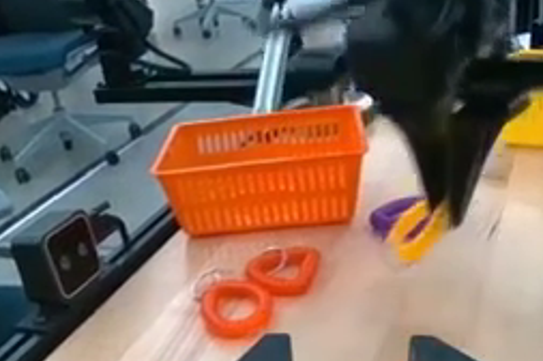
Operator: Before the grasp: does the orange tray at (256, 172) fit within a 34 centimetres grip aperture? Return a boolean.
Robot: True
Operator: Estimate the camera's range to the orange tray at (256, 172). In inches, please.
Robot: About 18.8 inches
